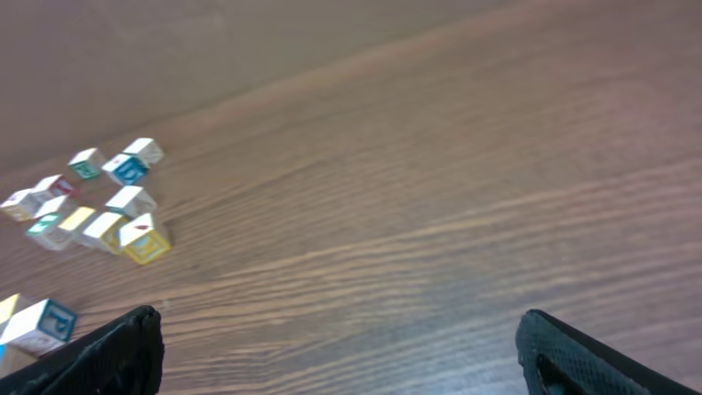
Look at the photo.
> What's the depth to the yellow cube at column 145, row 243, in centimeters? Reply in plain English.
From the look of it, the yellow cube at column 145, row 243 is 32.2 centimetres from the camera.
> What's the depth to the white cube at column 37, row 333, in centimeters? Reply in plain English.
From the look of it, the white cube at column 37, row 333 is 27.1 centimetres from the camera.
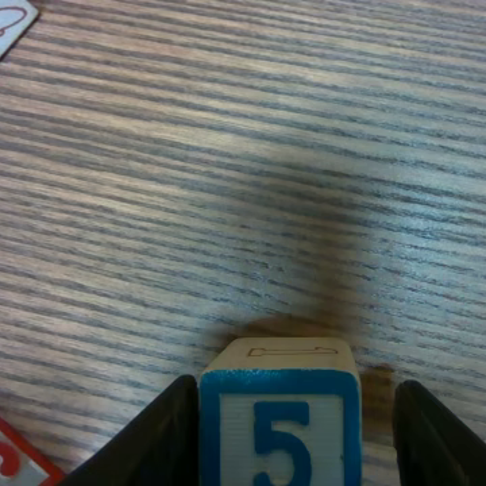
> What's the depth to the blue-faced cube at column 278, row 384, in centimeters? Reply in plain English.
From the look of it, the blue-faced cube at column 278, row 384 is 7.8 centimetres from the camera.
